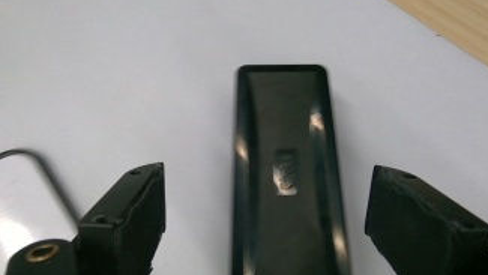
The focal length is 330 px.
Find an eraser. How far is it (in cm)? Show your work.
Position in the image: (292, 206)
Edges: (234, 193), (341, 193)
Size in the image = 341 - 234 = 107 px
Real size ≈ 4.7 cm
Distance = focal length × real size / size in the image = 330 × 4.7 / 107 = 14.5 cm
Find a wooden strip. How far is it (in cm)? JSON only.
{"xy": [470, 26], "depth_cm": 21.7}
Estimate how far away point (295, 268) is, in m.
0.131
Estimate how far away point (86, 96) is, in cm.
20.6
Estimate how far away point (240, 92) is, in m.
0.165
